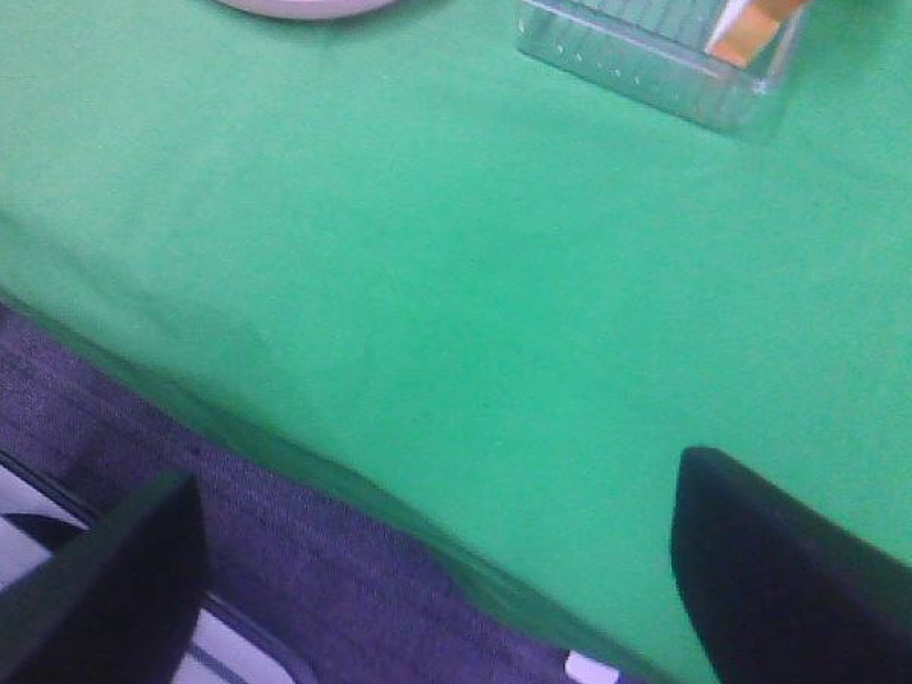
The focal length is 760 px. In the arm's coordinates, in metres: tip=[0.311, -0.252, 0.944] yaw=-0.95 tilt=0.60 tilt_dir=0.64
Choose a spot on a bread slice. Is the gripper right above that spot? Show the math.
Bread slice: pixel (752, 23)
Where the gripper would land: (418, 505)
Offset right in the picture ≈ 0.160 m
Offset up in the picture ≈ 0.224 m
Picture right, in the arm's axes = (cos(yaw), sin(yaw)) = (cos(-0.95), sin(-0.95)) = (0.582, -0.813)
Picture up, in the arm's axes = (-sin(yaw), cos(yaw)) = (0.813, 0.582)
Move = offset right × picture right + offset up × picture up = 0.160 × (0.582, -0.813) + 0.224 × (0.813, 0.582) = (0.275, 0.000) m
Goal = tip + move = (0.311, -0.252) + (0.275, 0.000) = (0.586, -0.252) m
Length of the move = √(0.275² + 0.000²) = 0.275 m
Lined up (within 0.02 m)? 0.275 ≥ 0.02, so no
